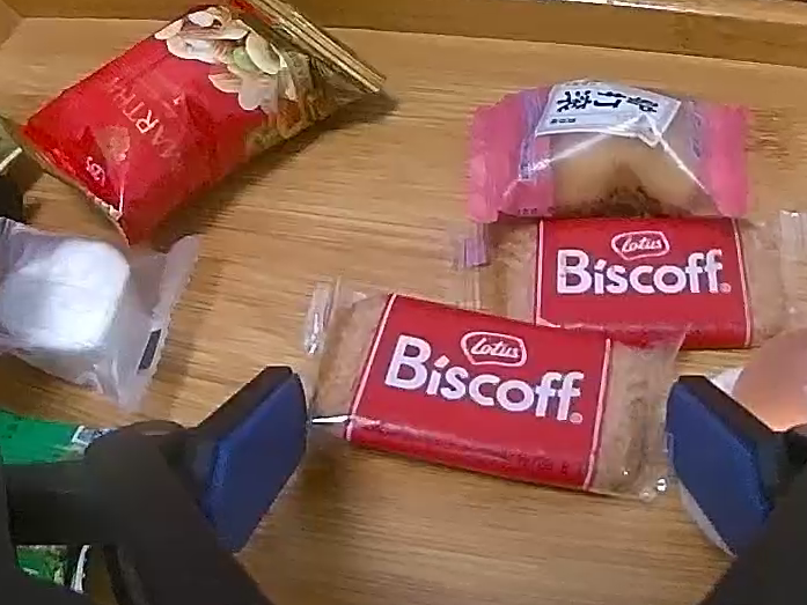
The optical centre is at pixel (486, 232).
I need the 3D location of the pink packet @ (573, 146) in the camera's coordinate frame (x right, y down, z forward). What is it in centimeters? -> (2.0, -0.7, 19.5)
